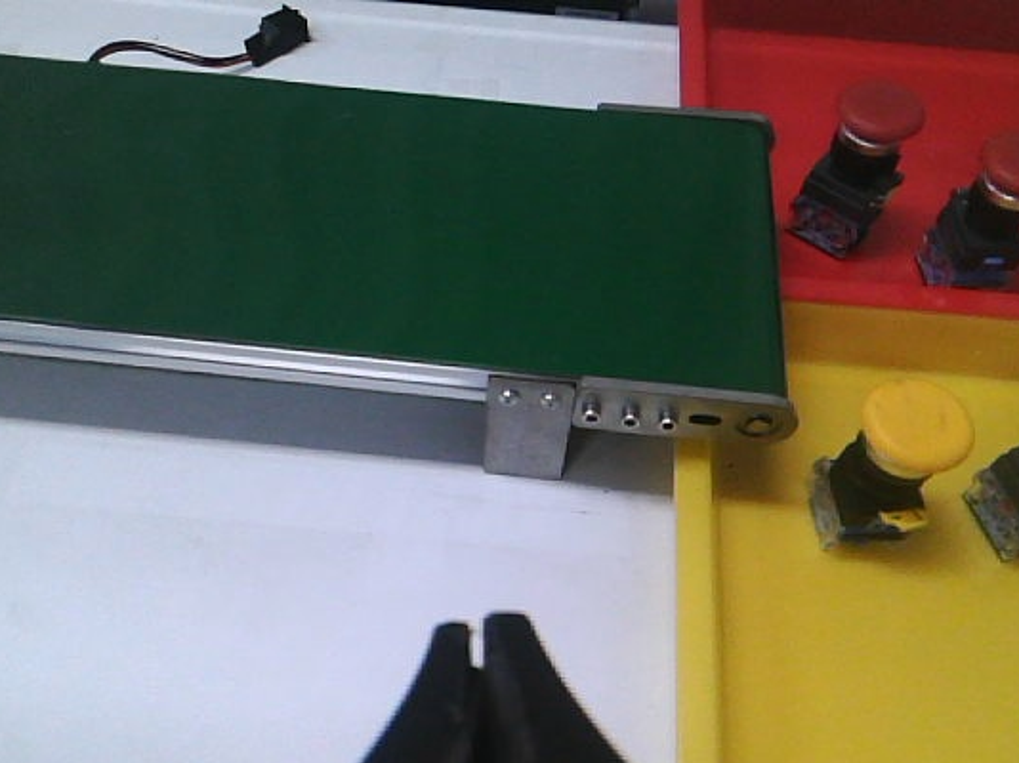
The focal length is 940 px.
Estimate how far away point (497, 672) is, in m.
0.097
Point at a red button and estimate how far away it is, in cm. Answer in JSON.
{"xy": [880, 113], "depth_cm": 41.2}
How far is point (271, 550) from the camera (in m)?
0.384
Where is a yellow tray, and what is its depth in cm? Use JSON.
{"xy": [884, 704], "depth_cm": 35.0}
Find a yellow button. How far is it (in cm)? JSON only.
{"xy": [918, 428], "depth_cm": 32.5}
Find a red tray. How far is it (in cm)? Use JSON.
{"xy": [989, 65], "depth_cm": 55.1}
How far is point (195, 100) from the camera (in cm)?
42.3
